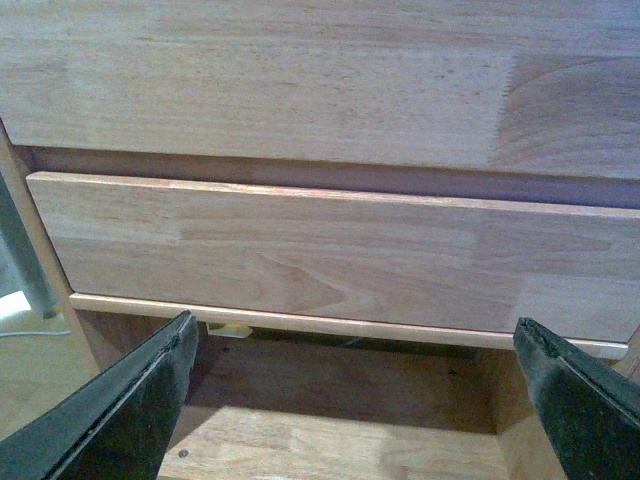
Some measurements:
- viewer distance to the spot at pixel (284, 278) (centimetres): 37.0
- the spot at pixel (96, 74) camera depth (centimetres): 28.7
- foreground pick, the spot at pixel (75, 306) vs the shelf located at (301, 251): shelf located at (301, 251)
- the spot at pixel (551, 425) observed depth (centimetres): 8.8
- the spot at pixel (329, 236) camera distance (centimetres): 33.9
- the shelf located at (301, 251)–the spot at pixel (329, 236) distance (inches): 1.2
